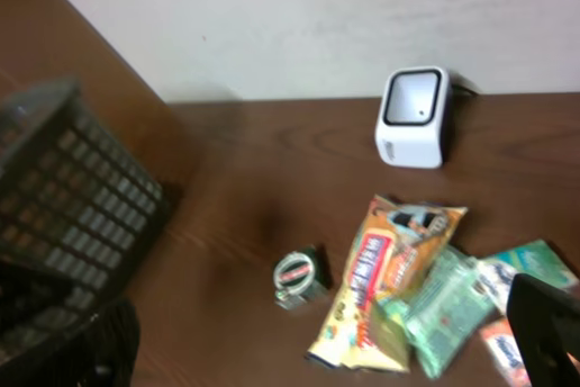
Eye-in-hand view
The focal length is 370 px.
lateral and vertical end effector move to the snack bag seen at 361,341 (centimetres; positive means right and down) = (4.6, 20.7)
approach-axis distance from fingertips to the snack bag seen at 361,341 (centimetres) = 17.8
